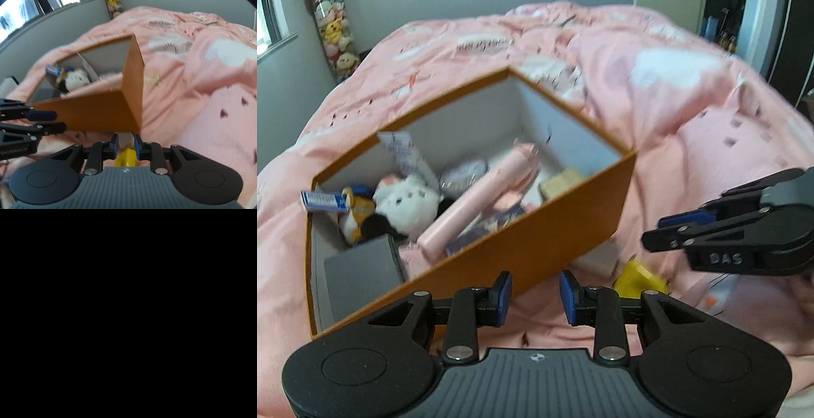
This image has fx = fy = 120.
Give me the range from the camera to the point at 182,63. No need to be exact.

about 33 centimeters

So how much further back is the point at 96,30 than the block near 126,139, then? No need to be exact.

about 49 centimeters

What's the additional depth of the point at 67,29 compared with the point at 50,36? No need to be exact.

about 18 centimeters

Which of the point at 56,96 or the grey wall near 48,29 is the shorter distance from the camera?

the point at 56,96

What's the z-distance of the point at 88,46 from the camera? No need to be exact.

about 32 centimeters

